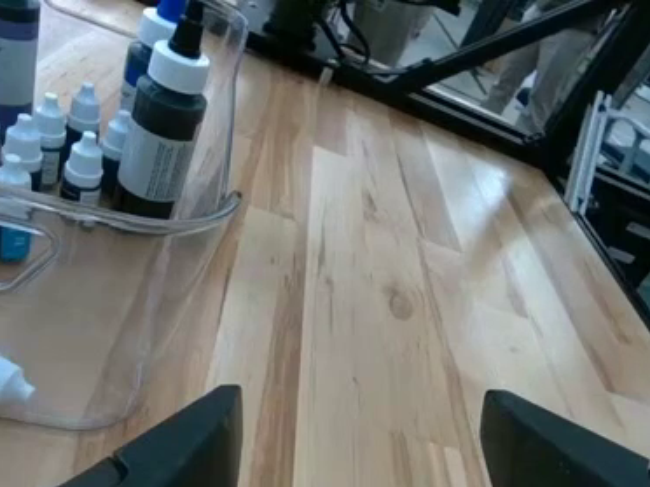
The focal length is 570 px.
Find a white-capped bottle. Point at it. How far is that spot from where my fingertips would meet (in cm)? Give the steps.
Where the fingertips would meet: at (375, 418), depth ~ 11.0 cm
White-capped bottle: at (48, 114), depth ~ 29.2 cm
Ahead = object depth - fingertip depth = 29.2 - 11.0 = 18.2 cm
Right of the fingertips ~ -15.3 cm
Down from the fingertips ~ -12.6 cm
Straight-line distance = sqrt(ahead**2 + right**2 + down**2) = sqrt(18.2**2 + (-15.3)**2 + (-12.6)**2) = 26.9 cm
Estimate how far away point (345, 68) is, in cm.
68.1
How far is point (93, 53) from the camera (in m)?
0.482
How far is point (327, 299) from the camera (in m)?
0.340
